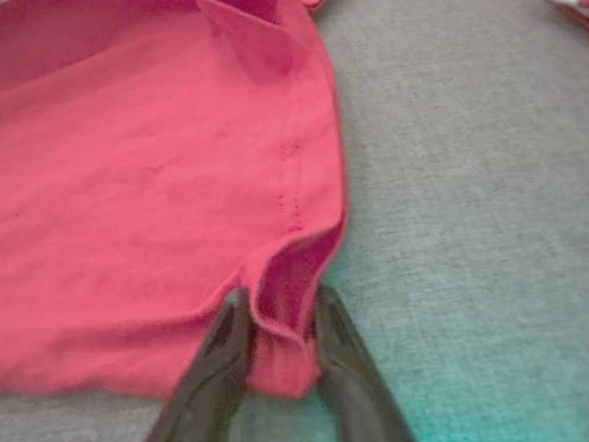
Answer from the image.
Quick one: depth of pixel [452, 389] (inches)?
Looks like 3.3 in.
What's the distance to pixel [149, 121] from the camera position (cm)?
About 14.4 cm.
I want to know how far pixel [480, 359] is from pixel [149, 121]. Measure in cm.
About 13.0 cm.
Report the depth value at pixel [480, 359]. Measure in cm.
About 8.7 cm from the camera.
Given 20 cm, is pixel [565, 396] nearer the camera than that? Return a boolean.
True
